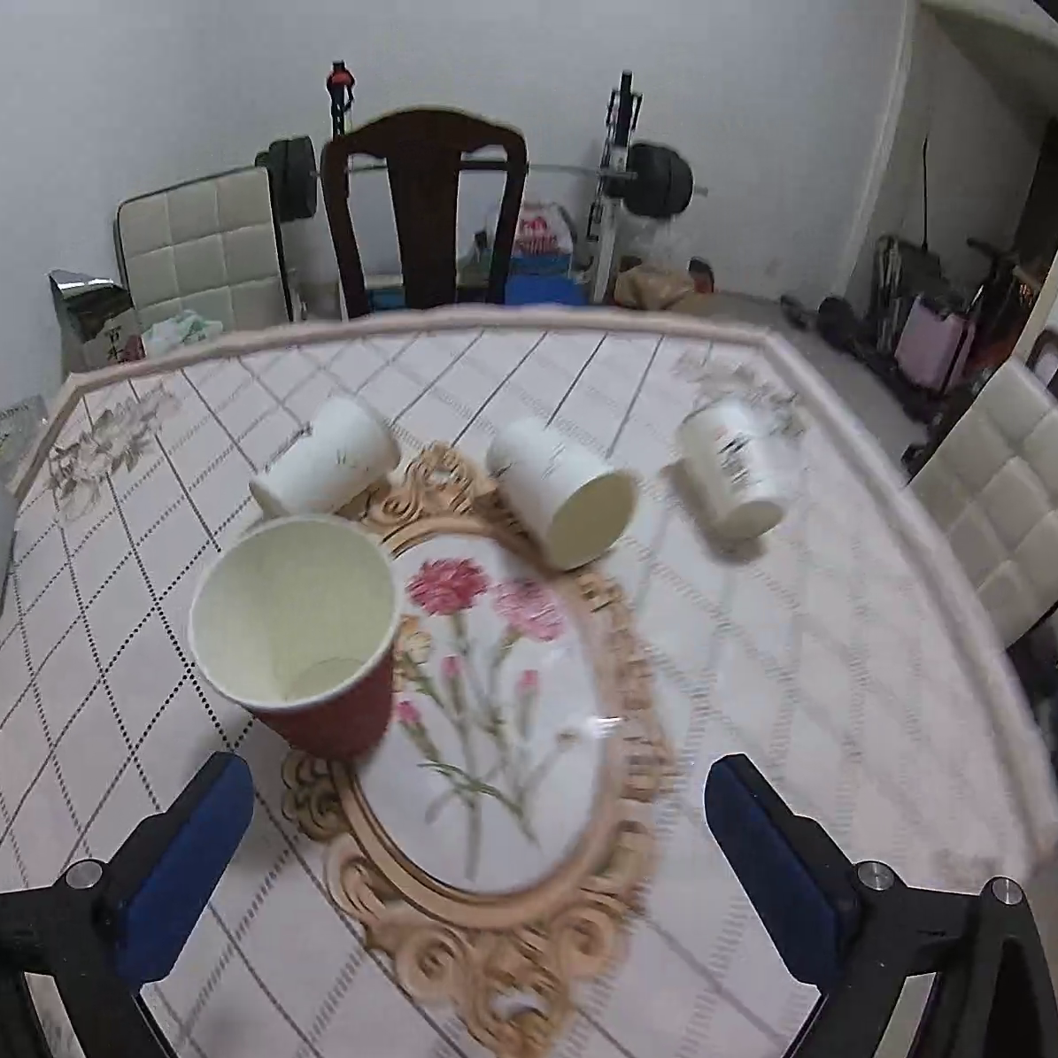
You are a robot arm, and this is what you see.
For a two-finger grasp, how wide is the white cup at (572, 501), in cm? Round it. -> 6 cm.
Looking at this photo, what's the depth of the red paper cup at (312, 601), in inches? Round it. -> 10 in.
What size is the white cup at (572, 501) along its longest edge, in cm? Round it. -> 10 cm.
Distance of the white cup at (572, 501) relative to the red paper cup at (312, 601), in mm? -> 156 mm.
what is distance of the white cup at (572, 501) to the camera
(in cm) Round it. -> 31 cm.
